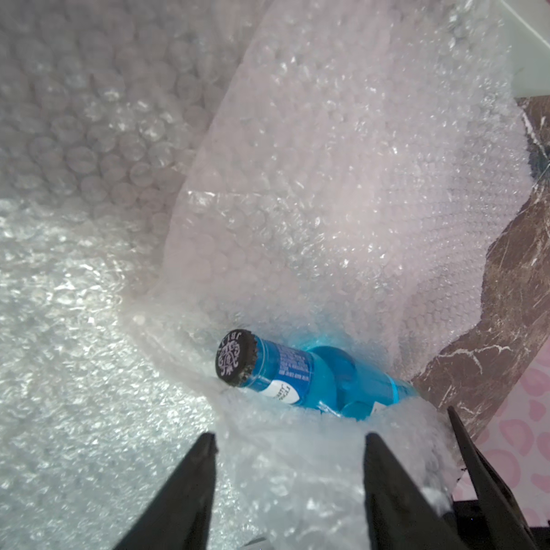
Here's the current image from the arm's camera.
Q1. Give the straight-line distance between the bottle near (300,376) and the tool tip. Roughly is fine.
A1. The bottle near (300,376) is 3 inches away.

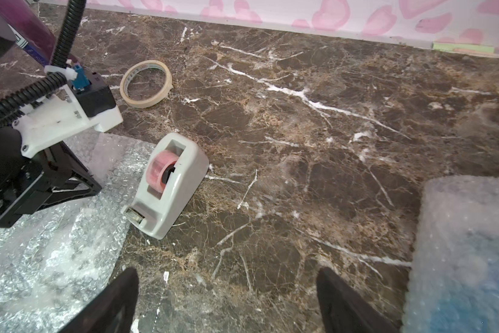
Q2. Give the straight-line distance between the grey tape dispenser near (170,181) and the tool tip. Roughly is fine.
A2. The grey tape dispenser near (170,181) is 6 inches away.

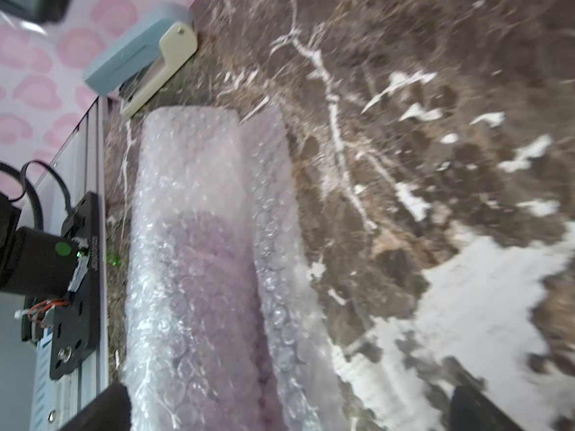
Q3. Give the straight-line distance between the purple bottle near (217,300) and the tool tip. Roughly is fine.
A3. The purple bottle near (217,300) is 3 inches away.

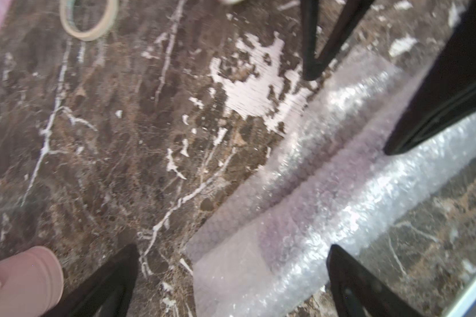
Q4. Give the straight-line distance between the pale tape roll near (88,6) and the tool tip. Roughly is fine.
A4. The pale tape roll near (88,6) is 15 inches away.

